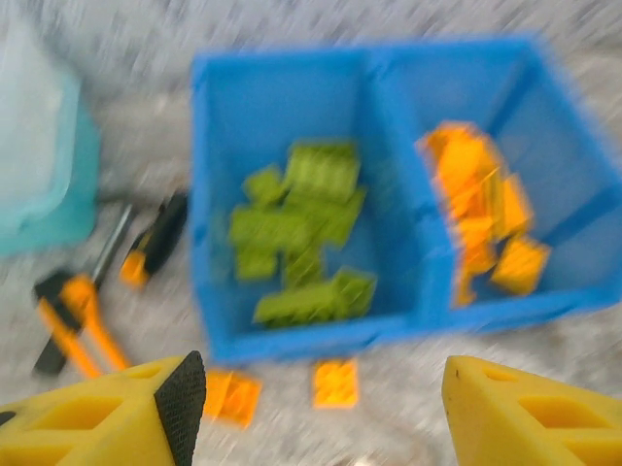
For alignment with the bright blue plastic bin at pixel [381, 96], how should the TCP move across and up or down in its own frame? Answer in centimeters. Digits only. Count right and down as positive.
(4.7, -4.0)
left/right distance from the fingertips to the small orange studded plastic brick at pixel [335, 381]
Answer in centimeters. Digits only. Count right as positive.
1.2
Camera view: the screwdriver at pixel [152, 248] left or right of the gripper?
left
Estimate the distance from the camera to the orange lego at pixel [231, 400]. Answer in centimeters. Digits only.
27.3
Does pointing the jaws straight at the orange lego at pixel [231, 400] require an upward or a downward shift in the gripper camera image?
down
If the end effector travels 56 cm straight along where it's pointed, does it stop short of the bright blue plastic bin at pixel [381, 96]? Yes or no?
No
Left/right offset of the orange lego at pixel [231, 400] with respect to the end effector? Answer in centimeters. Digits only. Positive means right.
-6.3
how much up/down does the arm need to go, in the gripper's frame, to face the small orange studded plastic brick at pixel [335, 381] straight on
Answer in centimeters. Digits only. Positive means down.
15.7
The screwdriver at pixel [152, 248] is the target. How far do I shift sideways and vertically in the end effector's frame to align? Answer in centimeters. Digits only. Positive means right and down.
(-14.1, 7.7)
